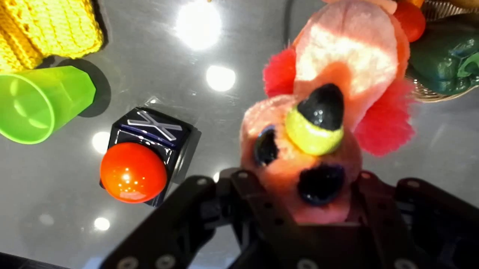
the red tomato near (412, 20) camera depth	11.2 inches
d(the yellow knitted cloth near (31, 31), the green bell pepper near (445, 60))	19.8 inches
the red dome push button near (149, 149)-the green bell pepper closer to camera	the green bell pepper
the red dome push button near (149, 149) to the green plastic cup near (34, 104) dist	6.9 inches
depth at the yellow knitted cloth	14.8 inches
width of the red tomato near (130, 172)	3.3 inches
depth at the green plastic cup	14.9 inches
